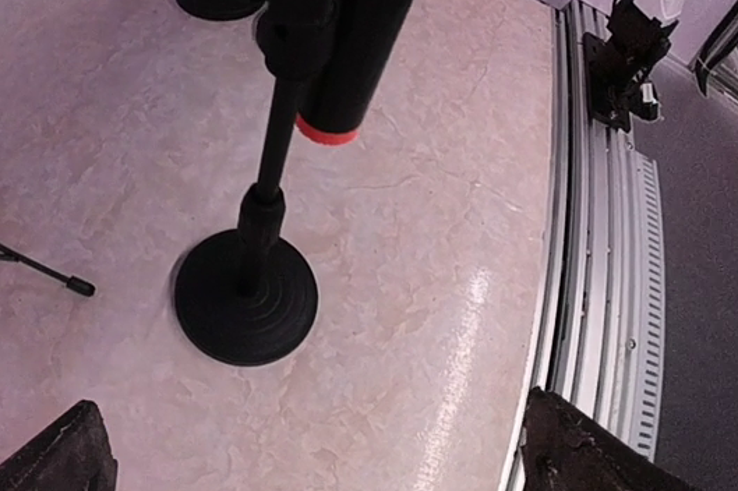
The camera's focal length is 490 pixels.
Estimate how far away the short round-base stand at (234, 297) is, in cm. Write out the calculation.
Actual size ≈ 10.8 cm
Endpoints: (175, 297), (317, 297)
Size in the image = 317 - 175 = 142 px
Distance = focal length · actual size / size in the image = 490 · 10.8 / 142 = 37.3 cm
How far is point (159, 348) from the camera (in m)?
0.34
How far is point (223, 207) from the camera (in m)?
0.41
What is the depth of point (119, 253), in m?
0.37
